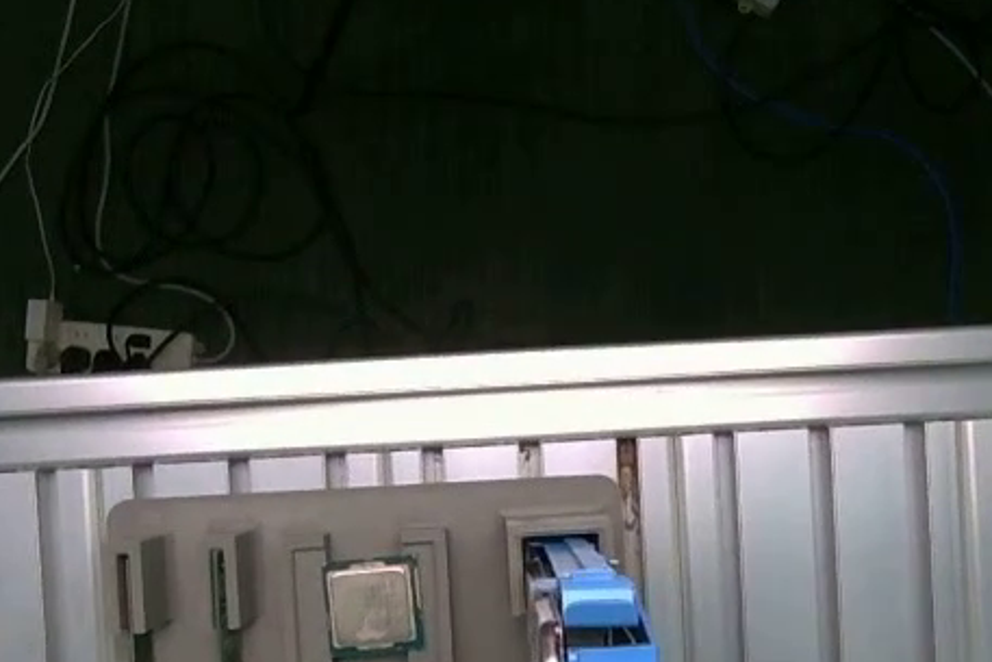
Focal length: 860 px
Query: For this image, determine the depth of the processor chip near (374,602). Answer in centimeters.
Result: 33
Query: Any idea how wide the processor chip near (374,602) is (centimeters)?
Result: 4
